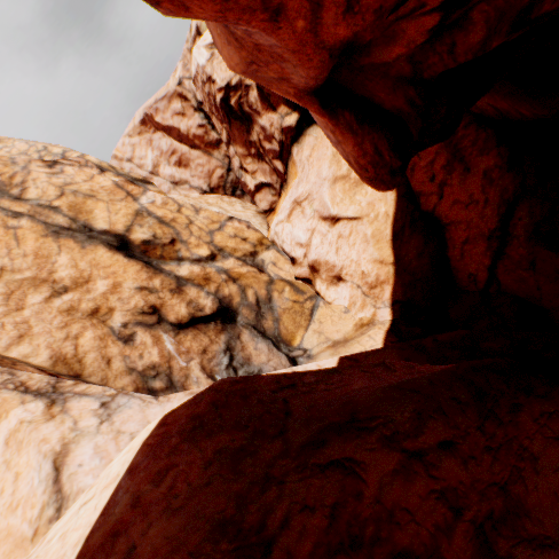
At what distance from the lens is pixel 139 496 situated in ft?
5.73

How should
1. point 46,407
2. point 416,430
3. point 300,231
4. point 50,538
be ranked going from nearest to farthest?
point 416,430 → point 50,538 → point 46,407 → point 300,231

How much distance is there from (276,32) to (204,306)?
13275mm

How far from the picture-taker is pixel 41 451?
7480 millimetres

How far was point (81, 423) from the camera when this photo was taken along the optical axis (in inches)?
327

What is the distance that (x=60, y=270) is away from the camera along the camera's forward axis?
14648 millimetres

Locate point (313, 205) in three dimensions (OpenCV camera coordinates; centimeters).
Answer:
(176, -361, 1864)

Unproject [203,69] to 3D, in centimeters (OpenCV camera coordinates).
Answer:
(-425, -1196, 2270)

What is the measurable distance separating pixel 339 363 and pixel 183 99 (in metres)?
30.6

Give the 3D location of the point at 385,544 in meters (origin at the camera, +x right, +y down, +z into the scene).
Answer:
(0.47, 1.18, 1.50)

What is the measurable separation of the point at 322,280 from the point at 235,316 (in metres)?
4.63

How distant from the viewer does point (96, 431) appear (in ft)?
26.5

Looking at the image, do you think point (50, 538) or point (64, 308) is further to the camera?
point (64, 308)

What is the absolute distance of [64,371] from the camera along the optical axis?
1217 centimetres

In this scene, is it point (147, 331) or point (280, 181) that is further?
point (280, 181)

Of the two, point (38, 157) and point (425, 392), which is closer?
point (425, 392)

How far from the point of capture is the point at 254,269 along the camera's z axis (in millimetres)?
18425

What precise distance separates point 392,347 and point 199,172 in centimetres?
3119

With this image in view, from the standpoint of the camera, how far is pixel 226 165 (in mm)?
32618

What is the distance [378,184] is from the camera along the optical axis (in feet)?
29.1

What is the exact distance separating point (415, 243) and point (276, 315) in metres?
7.23

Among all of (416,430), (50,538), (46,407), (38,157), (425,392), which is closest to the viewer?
(416,430)

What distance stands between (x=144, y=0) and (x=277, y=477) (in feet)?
13.2
